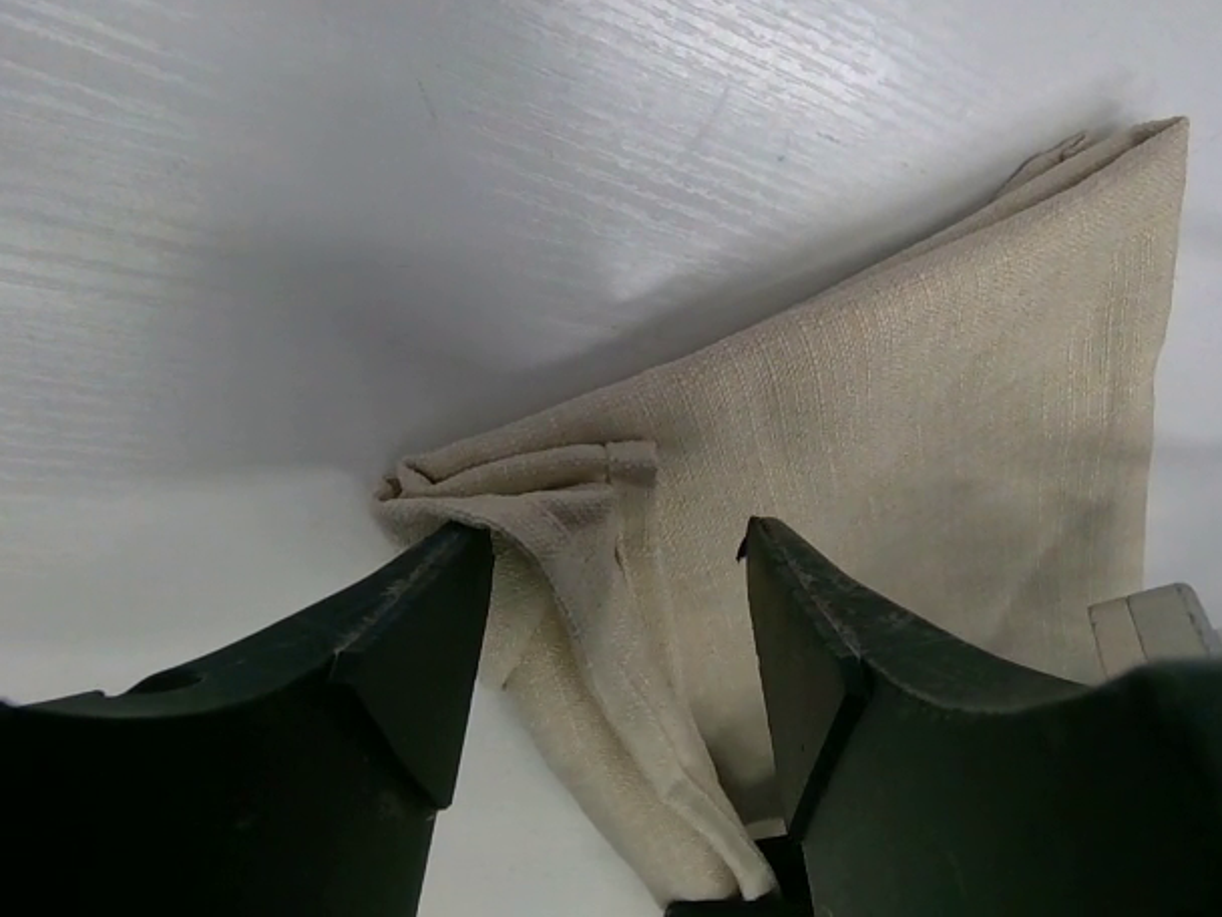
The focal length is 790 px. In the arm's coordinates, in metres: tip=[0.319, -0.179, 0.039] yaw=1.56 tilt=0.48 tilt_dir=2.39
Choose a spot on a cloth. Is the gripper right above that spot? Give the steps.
Cloth: at (939, 419)
Where the gripper would land: (602, 501)
Gap right in the picture ≈ 0.088 m
Gap up in the picture ≈ -0.002 m
Picture right, in the arm's axes = (cos(yaw), sin(yaw)) = (cos(1.56), sin(1.56)) = (0.011, 1.000)
Picture up, in the arm's axes = (-sin(yaw), cos(yaw)) = (-1.000, 0.011)
Move = gap right · picture right + gap up · picture up = 0.088 · (0.011, 1.000) + (-0.002) · (-1.000, 0.011) = (0.003, 0.088) m
New position = tip + move = (0.319, -0.179) + (0.003, 0.088) = (0.322, -0.091) m
Length of the move = √(0.003² + 0.088²) = 0.088 m
Lined up (within 0.02 m)? 0.088 ≥ 0.02, so no
